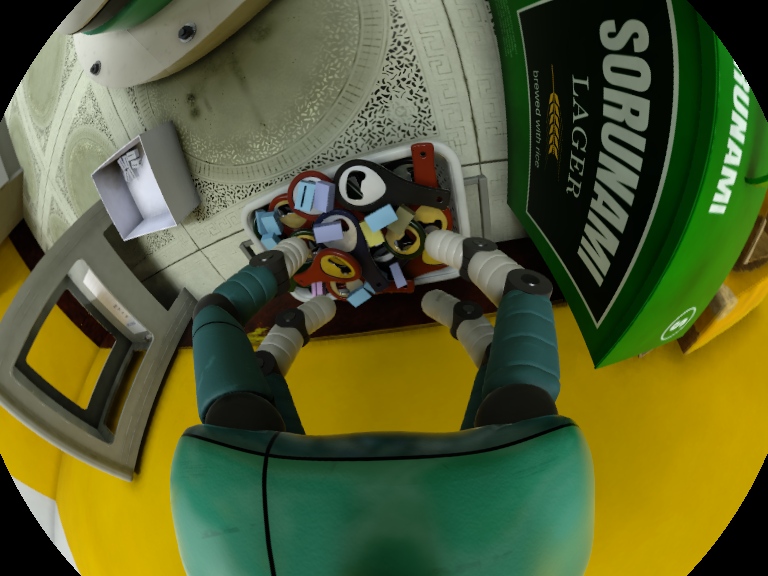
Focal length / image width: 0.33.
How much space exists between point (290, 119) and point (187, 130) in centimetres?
17.0

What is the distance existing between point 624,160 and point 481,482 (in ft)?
0.542

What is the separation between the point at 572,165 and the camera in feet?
0.449

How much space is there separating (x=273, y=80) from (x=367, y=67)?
11.2cm

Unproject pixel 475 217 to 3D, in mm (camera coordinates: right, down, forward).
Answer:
(131, -101, 336)

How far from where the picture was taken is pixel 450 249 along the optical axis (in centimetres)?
11.1

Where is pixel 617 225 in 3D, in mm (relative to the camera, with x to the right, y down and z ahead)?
(143, -38, 104)

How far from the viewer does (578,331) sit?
23.2 centimetres

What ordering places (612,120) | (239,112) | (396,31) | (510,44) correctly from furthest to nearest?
(239,112)
(396,31)
(510,44)
(612,120)

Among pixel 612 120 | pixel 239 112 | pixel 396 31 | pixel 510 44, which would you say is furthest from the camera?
pixel 239 112

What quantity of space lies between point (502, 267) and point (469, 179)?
0.166 meters

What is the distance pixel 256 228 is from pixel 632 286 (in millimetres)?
346

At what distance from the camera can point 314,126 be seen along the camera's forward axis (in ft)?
0.829

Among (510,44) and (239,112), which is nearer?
(510,44)

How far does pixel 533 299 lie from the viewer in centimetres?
6.7

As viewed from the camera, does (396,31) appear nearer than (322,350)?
Yes

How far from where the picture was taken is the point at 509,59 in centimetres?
15.8

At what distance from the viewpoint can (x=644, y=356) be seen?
172 mm

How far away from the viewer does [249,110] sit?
0.229 m

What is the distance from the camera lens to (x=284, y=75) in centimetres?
20.2

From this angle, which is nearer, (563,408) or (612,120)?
(612,120)

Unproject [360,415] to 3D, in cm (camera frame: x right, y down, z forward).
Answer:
(-2.6, 14.0, 25.2)

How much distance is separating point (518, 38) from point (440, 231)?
0.725 feet
